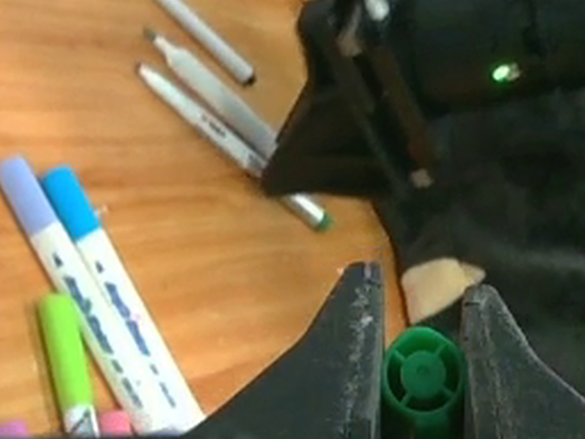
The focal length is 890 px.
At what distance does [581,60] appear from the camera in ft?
1.117

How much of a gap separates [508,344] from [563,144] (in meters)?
0.396

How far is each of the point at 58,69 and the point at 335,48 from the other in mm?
130

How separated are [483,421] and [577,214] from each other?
0.402 meters

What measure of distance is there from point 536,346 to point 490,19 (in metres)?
0.188

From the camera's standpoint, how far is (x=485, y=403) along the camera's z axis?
9.0 centimetres

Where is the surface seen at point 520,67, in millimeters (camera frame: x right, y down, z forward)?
(92, -62, 350)

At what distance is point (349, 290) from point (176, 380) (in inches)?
8.92

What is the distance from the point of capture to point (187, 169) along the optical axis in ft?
1.439

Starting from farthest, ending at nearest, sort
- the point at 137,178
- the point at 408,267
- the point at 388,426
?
the point at 408,267 > the point at 137,178 > the point at 388,426

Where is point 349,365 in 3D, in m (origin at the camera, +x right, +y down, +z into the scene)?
(0.007, 0.017, 0.102)

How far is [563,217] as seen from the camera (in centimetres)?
46.7

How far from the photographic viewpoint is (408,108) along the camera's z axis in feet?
1.210

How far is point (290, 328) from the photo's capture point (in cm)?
43.0

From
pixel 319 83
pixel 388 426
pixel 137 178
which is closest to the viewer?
pixel 388 426

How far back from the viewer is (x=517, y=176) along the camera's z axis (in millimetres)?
488

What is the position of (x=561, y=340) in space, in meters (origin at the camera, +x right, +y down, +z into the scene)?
(0.138, 0.063, 0.448)

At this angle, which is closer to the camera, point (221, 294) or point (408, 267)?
point (221, 294)

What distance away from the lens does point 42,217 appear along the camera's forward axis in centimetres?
34.8

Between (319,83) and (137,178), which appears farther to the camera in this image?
(137,178)

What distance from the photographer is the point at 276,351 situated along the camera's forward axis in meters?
0.416
